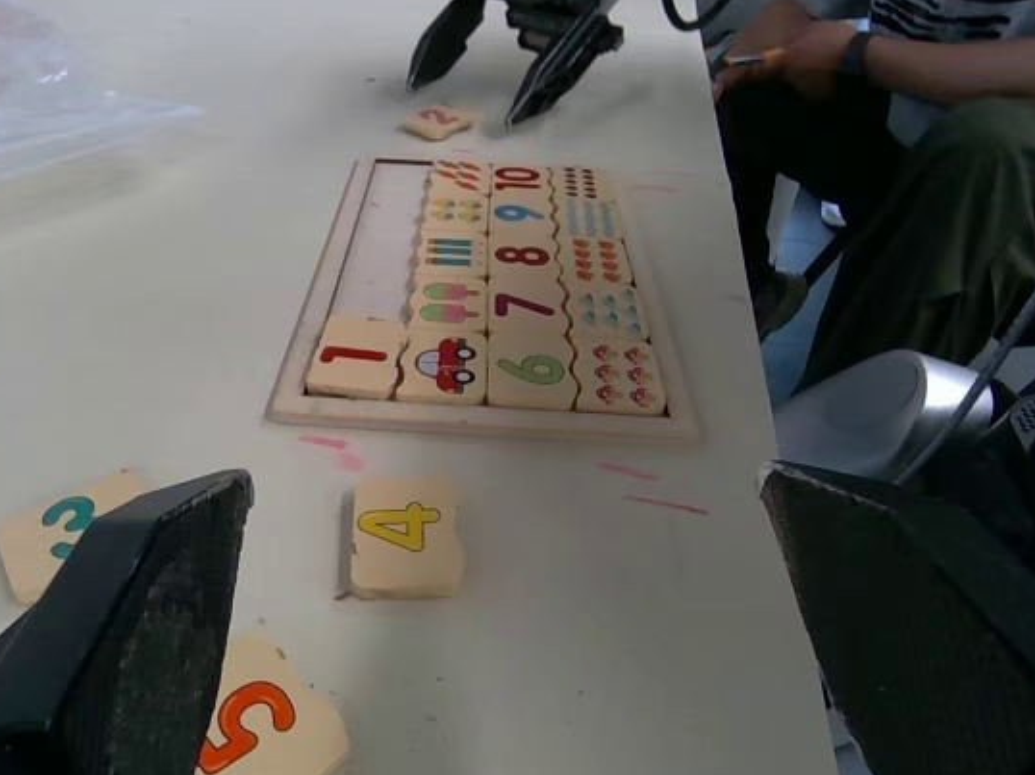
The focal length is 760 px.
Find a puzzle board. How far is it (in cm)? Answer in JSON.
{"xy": [520, 260], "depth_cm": 29.9}
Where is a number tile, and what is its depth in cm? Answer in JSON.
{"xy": [276, 739], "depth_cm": 15.3}
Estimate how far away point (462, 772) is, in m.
0.153
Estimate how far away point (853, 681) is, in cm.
8.2
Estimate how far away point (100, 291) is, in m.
0.282
